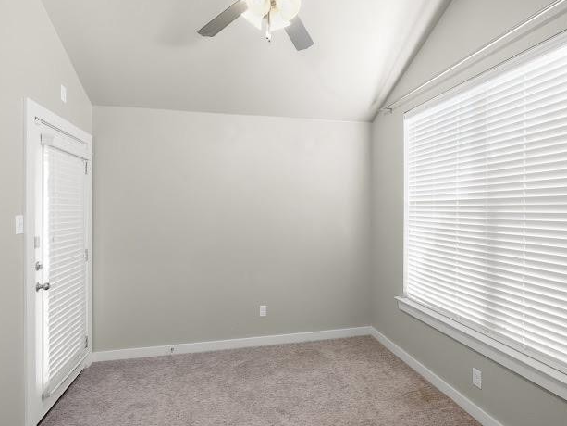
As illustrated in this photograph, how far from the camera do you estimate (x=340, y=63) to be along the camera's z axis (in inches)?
115

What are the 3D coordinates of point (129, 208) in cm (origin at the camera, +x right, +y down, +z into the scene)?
(-146, -4, 314)

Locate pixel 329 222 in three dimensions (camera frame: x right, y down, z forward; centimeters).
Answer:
(50, 11, 362)

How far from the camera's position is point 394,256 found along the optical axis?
3.25 m

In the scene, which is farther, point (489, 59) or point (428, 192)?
point (428, 192)

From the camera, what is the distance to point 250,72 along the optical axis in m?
2.94

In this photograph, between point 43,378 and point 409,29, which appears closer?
point 43,378

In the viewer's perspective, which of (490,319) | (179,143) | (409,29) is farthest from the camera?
(179,143)

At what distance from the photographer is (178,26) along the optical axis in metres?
2.45

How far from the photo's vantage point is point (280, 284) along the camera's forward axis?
3502 mm

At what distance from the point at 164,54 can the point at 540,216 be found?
2.82 meters

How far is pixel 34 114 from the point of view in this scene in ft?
6.73

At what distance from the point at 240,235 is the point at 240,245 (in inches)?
4.1

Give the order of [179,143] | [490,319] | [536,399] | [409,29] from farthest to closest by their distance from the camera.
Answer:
[179,143] → [409,29] → [490,319] → [536,399]

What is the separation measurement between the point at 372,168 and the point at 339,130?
21.6 inches

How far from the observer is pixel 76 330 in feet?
8.95

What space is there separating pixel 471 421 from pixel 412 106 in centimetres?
242

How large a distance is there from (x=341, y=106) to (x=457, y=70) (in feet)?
4.02

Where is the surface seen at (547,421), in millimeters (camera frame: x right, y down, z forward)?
(1384, 1095, 1747)

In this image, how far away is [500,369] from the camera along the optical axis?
2.01 meters

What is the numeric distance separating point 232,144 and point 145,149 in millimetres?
826

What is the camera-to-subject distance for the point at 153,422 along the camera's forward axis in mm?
2212

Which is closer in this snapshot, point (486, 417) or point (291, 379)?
point (486, 417)
